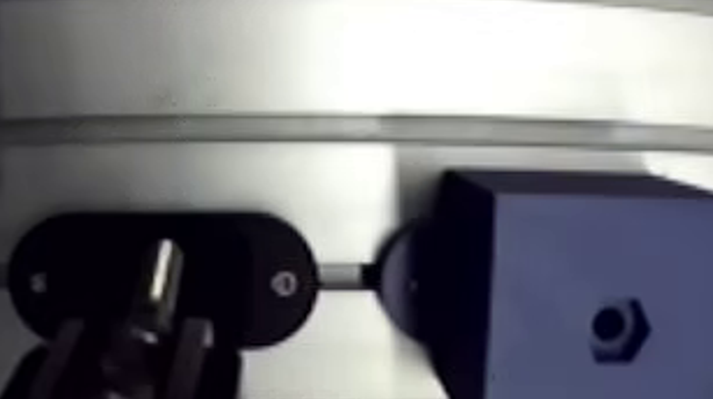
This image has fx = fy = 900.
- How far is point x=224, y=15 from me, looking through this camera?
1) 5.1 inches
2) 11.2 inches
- 2
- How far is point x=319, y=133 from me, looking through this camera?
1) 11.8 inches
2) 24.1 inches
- 1
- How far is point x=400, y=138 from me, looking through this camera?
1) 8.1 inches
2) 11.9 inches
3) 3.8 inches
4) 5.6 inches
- 2
